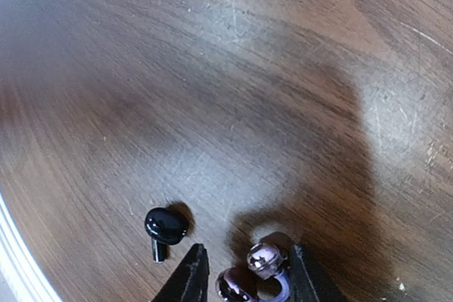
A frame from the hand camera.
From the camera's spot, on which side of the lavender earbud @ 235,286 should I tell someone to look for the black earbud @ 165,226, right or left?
Left

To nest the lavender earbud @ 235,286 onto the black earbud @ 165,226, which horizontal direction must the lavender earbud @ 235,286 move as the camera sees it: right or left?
Left

